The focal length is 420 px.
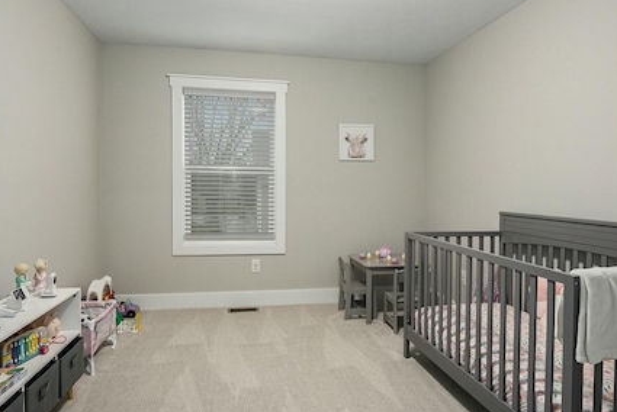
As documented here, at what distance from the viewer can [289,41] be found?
3471 millimetres

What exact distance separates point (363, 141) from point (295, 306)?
5.58 feet

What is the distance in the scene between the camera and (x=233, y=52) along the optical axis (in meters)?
3.74

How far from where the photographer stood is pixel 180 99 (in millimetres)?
3672

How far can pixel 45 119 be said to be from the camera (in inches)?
101

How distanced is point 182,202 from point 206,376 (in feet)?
5.65

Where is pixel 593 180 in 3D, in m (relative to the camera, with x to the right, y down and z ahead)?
(1.53, -0.14, 2.23)

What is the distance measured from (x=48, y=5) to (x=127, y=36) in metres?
0.86

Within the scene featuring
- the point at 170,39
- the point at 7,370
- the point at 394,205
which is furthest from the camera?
the point at 394,205

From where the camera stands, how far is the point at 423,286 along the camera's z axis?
2.65 metres

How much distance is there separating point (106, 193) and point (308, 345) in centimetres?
218

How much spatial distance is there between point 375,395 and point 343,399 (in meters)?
0.18

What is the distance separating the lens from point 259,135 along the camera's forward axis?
388 cm

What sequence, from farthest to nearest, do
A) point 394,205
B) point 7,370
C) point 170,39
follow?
point 394,205, point 170,39, point 7,370

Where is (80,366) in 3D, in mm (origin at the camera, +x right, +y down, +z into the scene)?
(-1228, 862, 2279)

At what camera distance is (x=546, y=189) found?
256 centimetres

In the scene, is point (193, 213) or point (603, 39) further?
point (193, 213)

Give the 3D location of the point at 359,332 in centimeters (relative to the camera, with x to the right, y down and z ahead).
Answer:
(39, 97, 321)

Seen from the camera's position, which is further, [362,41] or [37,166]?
[362,41]

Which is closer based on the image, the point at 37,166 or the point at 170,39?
the point at 37,166

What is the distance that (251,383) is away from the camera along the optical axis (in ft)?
7.80

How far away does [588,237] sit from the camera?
7.12ft

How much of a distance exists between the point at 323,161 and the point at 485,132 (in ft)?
4.81
